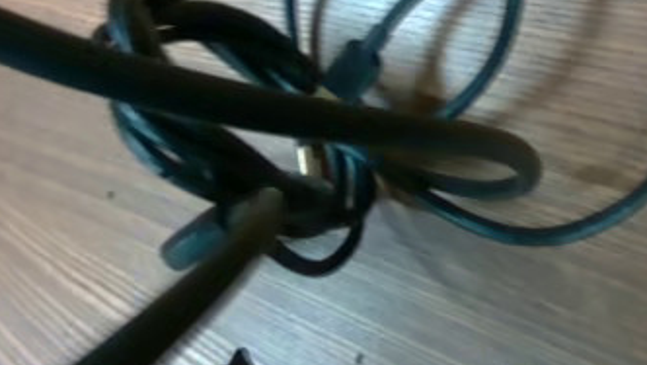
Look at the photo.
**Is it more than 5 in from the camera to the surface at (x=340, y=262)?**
yep

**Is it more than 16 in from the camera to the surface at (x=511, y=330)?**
nope

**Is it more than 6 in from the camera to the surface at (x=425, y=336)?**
yep

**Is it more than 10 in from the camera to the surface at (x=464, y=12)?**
nope

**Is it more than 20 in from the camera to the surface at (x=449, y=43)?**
nope

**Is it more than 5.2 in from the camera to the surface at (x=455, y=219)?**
yep

